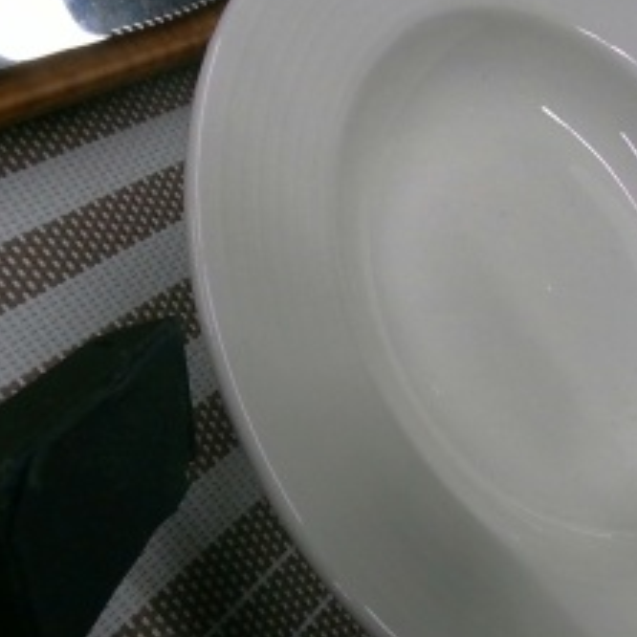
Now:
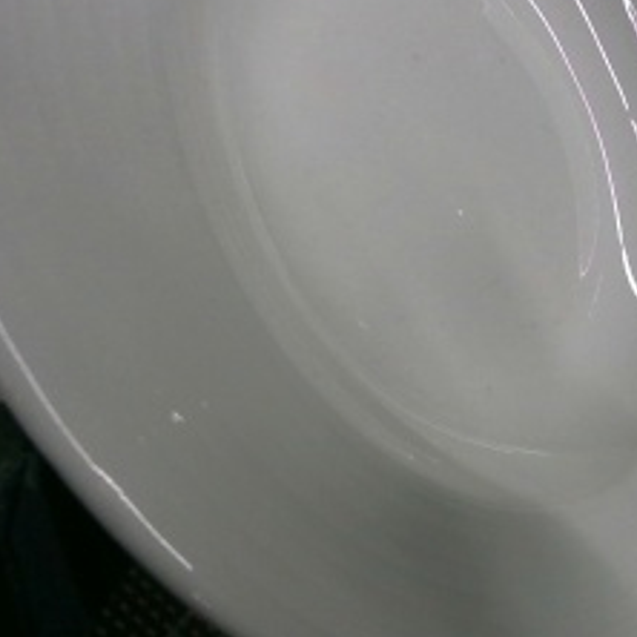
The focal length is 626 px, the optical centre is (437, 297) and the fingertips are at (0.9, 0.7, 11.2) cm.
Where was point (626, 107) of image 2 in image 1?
out of view
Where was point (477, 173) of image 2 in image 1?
[557, 306]
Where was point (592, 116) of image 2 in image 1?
out of view
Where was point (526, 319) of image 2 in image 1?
[604, 423]
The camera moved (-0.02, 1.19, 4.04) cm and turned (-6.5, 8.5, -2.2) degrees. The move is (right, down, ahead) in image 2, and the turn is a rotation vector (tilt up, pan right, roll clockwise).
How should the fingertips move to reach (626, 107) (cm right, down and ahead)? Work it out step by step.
Match in image 1: out of view, so can't triangulate
Estimated depth ≈ 18.1 cm
Right of the camera = (x − centre x) × depth ÷ focal length = (626 − 437) × 18.1 ÷ 626 = 5.5 cm
Down from the camera = (y − centre y) × depth ÷ focal length = (107 − 297) × 18.1 ÷ 626 = -5.5 cm
Offset = (right, down, depth) − fingertips = (5.5, -5.5, 18.1) − (0.9, 0.7, 11.2) = (4.6, -6.2, 6.9) cm
Between the fingers? no
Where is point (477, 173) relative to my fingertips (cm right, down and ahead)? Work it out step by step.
Match in image 1: (557, 306)
Lens distortion: small
With the camera's turn undone = (557, 306) rotated by (6.5, -8.5, 2.2) degrees = (464, 238)
Disparity in y = 238 − 173 = 65 px
Pixels from centre = 238 − 297 = -59 px
Depth = (focal length × move down − pixels from centre × move ahead) ÷ disparity = (626 × 1.19 − (-59) × 4.04) ÷ 65 = (744.94 − (-238.36)) ÷ 65 = 983.3 ÷ 65 = 15.1 cm
Right of the camera = (x − centre x) × depth ÷ focal length = (477 − 437) × 15.1 ÷ 626 = 1.0 cm
Down from the camera = (y − centre y) × depth ÷ focal length = (173 − 297) × 15.1 ÷ 626 = -3.0 cm
Offset = (right, down, depth) − fingertips = (1.0, -3.0, 15.1) − (0.9, 0.7, 11.2) = (0.1, -3.7, 3.9) cm
Between the fingers? no
